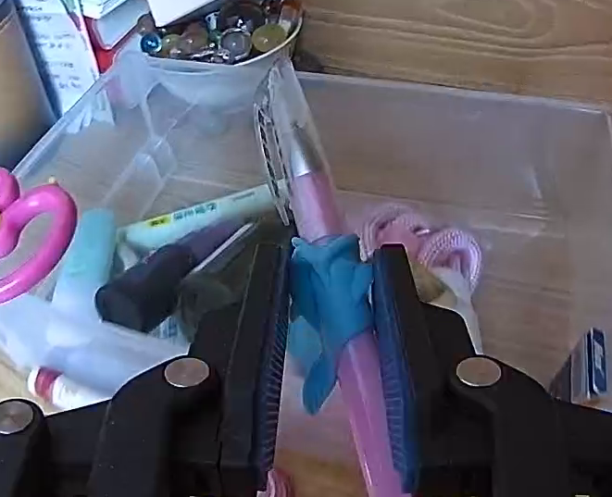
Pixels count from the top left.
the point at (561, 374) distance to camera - 21.4 cm
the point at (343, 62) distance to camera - 39.3 cm
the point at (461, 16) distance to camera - 33.6 cm
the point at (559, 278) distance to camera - 26.3 cm
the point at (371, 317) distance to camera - 11.6 cm
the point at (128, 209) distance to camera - 31.6 cm
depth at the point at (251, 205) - 28.6 cm
